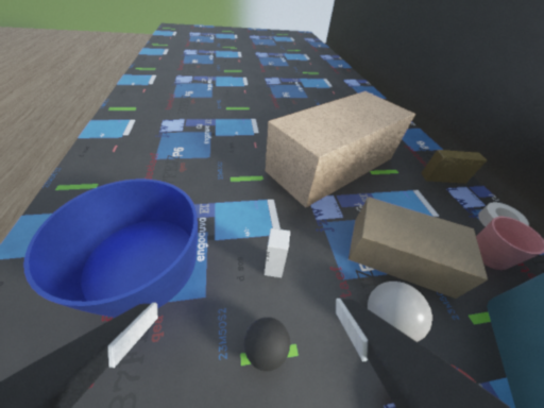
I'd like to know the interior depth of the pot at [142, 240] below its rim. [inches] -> roughly 2.5 in
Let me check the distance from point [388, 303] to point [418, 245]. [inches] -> roughly 3.3 in
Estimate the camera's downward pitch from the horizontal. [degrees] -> roughly 47 deg
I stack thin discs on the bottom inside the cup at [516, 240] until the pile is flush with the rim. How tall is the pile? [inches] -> roughly 1.8 in
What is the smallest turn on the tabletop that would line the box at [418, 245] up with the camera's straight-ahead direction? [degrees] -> roughly 73 deg
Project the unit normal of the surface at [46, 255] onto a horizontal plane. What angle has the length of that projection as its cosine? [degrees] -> roughly 9 deg
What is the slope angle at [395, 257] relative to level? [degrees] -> roughly 90 deg
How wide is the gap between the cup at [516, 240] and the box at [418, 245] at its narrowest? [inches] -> roughly 1.2 in
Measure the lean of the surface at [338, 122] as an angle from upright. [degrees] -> roughly 90 deg
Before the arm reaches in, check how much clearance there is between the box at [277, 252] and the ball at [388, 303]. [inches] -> roughly 3.7 in
